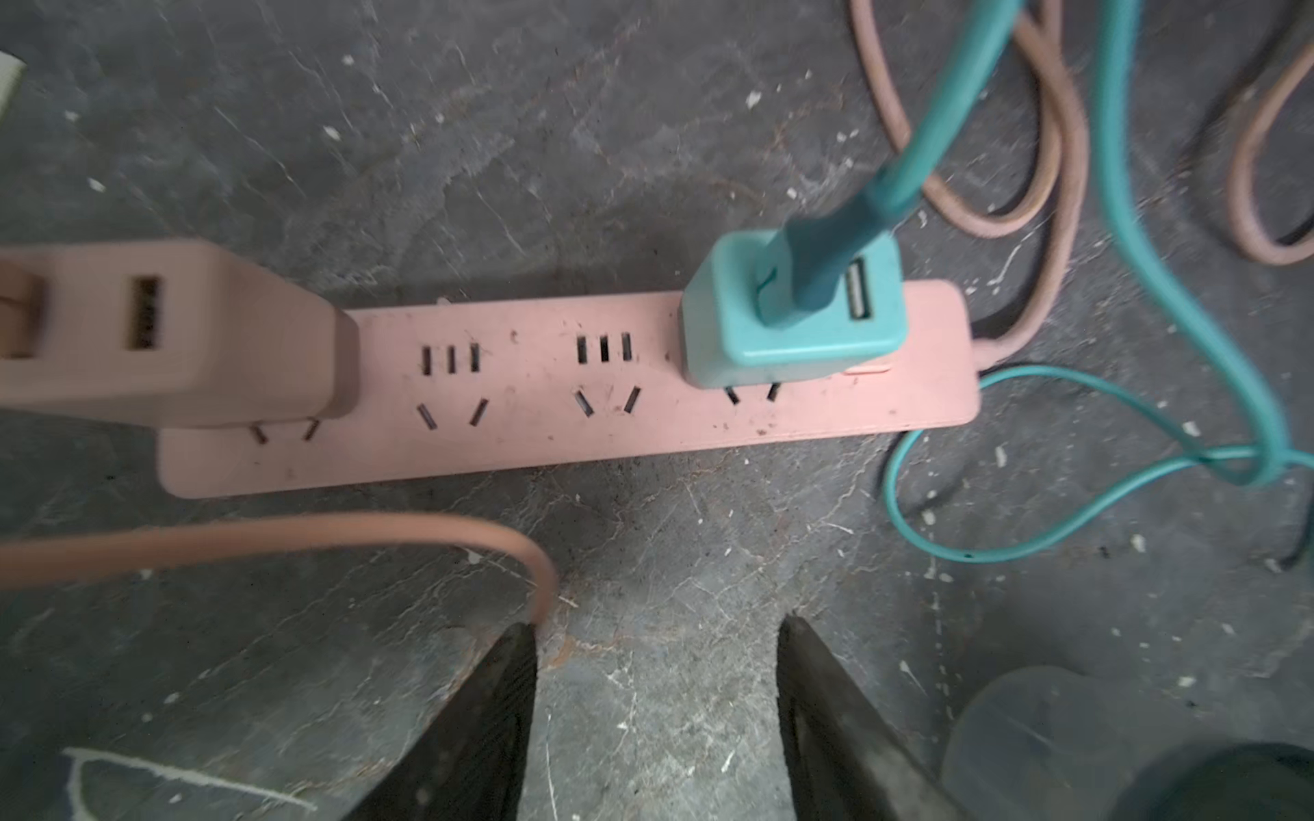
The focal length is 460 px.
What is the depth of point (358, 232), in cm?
15.4
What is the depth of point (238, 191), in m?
0.152
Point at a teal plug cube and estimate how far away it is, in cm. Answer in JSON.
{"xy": [736, 349], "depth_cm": 8.9}
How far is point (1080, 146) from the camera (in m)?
0.180
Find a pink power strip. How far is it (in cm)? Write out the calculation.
Location: (527, 383)
Edges: (556, 298), (571, 462)
Apparent span = sqrt((571 - 556)^2 + (462 - 298)^2) = 165 px
Actual span: about 4.3 cm
Distance from the camera = focal length * actual span / apparent span = 460 * 4.3 / 165 = 12.0 cm
